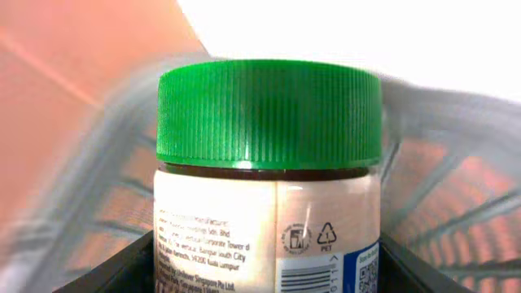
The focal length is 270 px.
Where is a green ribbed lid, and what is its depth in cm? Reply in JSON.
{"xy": [256, 114], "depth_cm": 6.2}
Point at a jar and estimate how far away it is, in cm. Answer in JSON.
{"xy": [266, 180], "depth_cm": 6.2}
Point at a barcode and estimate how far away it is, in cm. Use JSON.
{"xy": [308, 280], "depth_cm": 6.1}
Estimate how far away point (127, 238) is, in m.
0.226
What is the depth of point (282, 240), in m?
0.060
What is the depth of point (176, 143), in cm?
6.9
